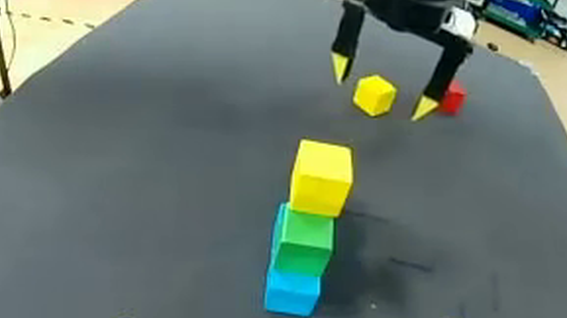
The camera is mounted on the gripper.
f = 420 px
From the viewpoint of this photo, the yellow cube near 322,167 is 231 mm away.
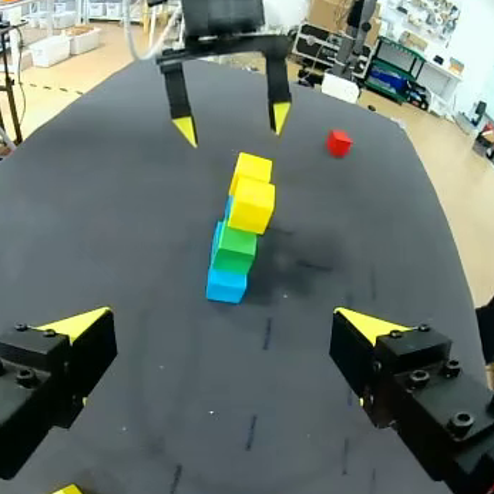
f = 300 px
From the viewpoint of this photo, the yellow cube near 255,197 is 231 mm away.
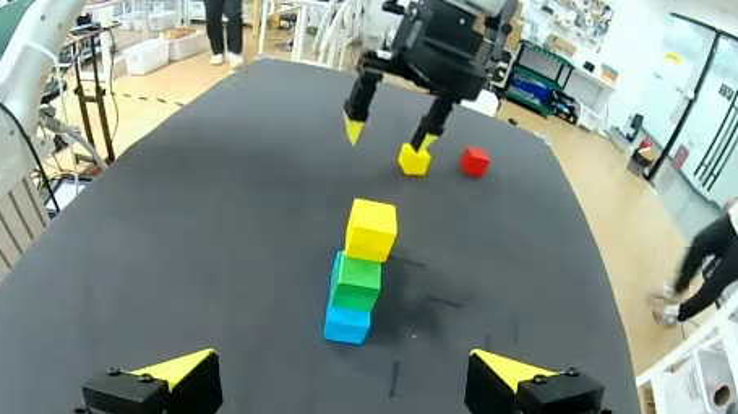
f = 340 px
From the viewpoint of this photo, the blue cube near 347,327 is 245 mm away.
